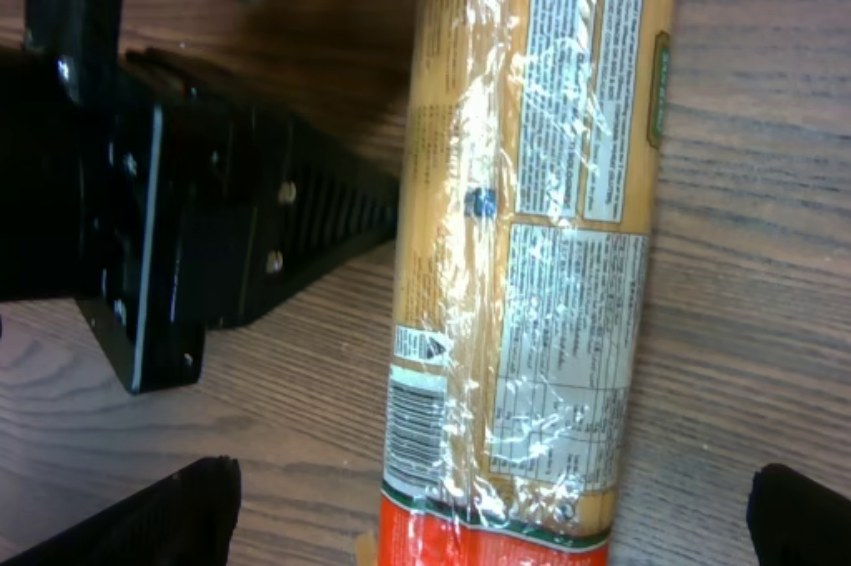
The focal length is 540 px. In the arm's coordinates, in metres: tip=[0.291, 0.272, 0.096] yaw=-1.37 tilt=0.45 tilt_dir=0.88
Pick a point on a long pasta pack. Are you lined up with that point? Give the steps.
Long pasta pack: at (541, 67)
Where the gripper would land: (565, 385)
Offset right in the picture: about -0.008 m
Offset up in the picture: about 0.095 m
Picture right, in the arm's axes = (cos(yaw), sin(yaw)) = (cos(-1.37), sin(-1.37)) = (0.199, -0.980)
Picture up, in the arm's axes = (-sin(yaw), cos(yaw)) = (0.980, 0.199)
Move = offset right * picture right + offset up * picture up = -0.008 * (0.199, -0.980) + 0.095 * (0.980, 0.199) = (0.092, 0.027) m
New position = tip + move = (0.291, 0.272) + (0.092, 0.027) = (0.383, 0.299) m
Distance to move = sqrt(0.092^2 + 0.027^2) = 0.096 m
Lined up (within 0.02 m)? 0.096 >= 0.02, so no
